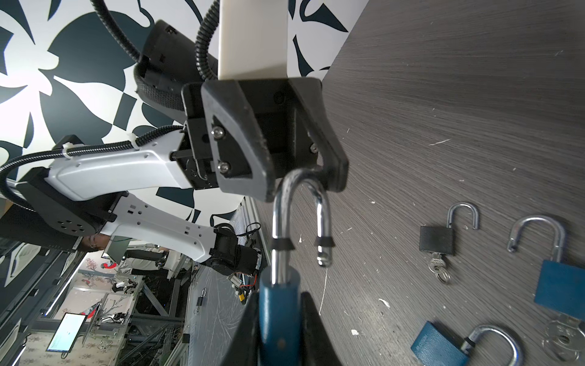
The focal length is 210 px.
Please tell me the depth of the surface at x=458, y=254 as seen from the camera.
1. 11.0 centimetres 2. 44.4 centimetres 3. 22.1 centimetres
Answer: 3. 22.1 centimetres
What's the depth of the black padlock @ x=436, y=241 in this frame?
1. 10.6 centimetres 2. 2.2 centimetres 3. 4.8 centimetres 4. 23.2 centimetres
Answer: 4. 23.2 centimetres
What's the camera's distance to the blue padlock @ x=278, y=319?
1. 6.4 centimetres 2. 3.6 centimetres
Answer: 1. 6.4 centimetres
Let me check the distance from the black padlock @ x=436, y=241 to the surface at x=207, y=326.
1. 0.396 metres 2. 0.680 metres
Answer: 2. 0.680 metres
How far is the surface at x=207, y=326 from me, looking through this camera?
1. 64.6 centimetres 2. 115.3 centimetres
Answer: 1. 64.6 centimetres
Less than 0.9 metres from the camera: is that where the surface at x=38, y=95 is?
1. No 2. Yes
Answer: 2. Yes
